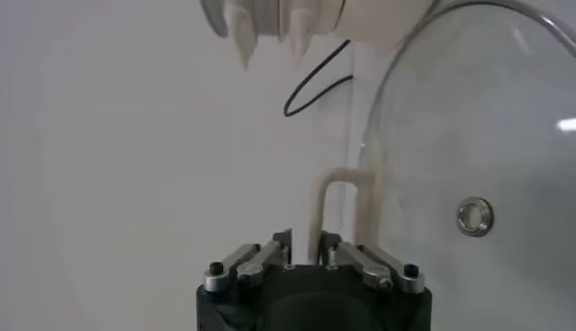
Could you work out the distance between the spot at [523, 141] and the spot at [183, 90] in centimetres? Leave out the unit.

55.1

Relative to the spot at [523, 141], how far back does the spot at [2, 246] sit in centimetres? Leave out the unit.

37.0

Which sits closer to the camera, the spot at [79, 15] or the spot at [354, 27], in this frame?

spot at [354, 27]

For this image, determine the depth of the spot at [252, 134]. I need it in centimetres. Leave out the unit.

59.1

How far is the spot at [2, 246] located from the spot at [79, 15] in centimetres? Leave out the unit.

47.8

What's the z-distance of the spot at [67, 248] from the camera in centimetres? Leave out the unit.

57.6

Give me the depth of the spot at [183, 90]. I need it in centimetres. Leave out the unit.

58.7

